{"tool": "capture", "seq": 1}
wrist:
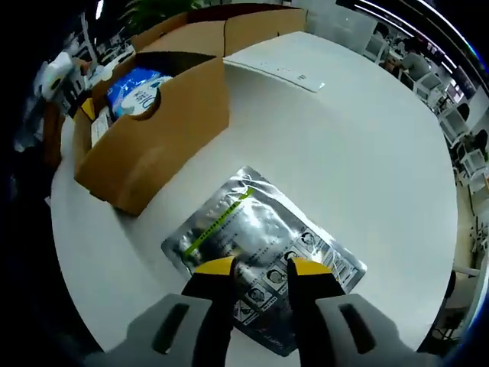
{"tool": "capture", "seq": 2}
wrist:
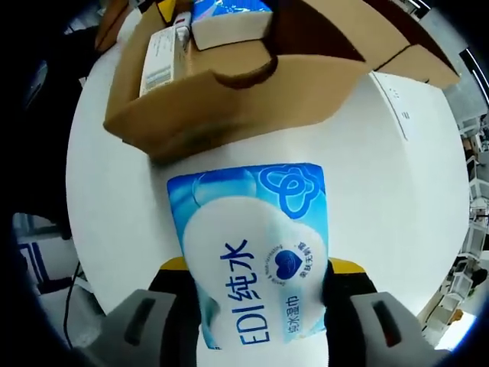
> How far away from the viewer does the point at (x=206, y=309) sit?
0.072 metres
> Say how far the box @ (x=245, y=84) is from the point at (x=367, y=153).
0.159 metres
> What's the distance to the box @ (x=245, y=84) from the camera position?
0.066 metres
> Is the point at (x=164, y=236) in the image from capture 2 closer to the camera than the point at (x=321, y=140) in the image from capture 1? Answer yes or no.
yes
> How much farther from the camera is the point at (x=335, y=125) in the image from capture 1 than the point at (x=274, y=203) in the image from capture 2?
0.116 metres
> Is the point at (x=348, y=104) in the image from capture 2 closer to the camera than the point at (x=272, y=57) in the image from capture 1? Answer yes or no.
yes
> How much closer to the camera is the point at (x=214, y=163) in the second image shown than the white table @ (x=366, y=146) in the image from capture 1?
0.039 metres
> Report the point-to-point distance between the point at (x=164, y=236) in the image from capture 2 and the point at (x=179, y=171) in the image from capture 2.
0.066 metres
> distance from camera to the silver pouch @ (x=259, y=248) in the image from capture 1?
0.131 metres
